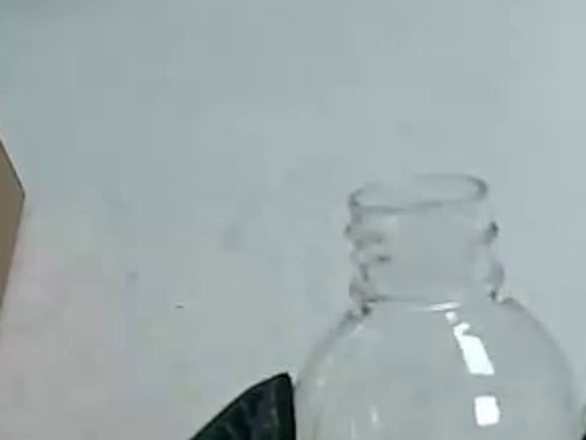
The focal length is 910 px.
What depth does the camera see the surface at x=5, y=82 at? about 43.2 cm
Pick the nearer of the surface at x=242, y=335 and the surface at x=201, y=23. the surface at x=242, y=335
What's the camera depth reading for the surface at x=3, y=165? about 34.6 cm
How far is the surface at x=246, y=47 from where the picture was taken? about 43.6 cm
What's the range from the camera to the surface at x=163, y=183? about 36.9 cm
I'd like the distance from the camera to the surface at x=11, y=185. about 35.1 cm
